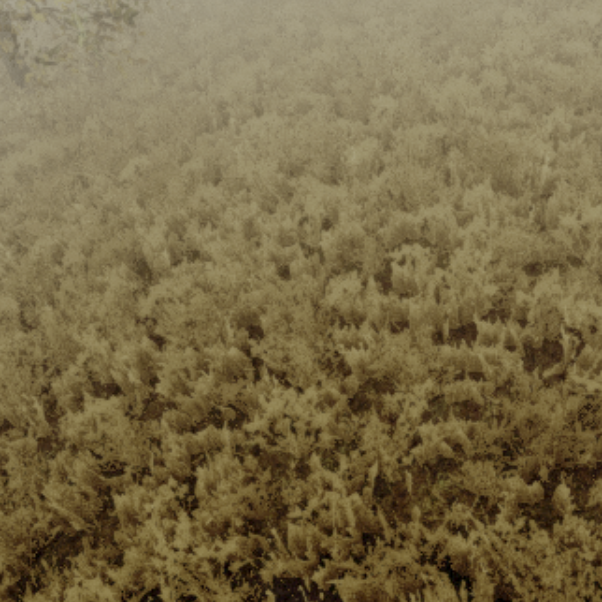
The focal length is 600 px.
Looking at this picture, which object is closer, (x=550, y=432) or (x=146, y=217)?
(x=550, y=432)

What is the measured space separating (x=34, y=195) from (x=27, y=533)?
531cm

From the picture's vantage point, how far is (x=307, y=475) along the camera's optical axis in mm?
4594

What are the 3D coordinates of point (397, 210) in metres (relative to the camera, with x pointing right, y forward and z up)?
(0.97, 6.07, 0.94)

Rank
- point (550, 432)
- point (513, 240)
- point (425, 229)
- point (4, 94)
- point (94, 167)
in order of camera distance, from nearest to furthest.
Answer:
1. point (550, 432)
2. point (513, 240)
3. point (425, 229)
4. point (94, 167)
5. point (4, 94)

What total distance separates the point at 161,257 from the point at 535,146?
409cm

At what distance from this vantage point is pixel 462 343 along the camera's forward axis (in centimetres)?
513

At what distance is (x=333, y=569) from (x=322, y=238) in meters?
3.30

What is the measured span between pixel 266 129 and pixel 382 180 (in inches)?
90.7

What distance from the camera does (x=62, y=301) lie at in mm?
6462

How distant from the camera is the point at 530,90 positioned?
6920mm

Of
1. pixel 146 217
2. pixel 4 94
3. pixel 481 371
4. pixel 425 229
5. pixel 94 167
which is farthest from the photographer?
pixel 4 94

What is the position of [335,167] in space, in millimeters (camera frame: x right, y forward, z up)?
(426, 7416, 1697)

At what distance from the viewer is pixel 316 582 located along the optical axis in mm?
3884

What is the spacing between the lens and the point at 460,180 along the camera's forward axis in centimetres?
654

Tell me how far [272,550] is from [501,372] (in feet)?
7.02

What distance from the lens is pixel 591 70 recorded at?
23.6 feet

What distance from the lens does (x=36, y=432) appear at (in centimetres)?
547

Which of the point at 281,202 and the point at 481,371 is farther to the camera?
the point at 281,202

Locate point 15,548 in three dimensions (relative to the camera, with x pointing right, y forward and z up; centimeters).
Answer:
(-216, 458, -185)

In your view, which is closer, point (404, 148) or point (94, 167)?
point (404, 148)

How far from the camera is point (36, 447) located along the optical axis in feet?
17.6

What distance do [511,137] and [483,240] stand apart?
1.19 metres
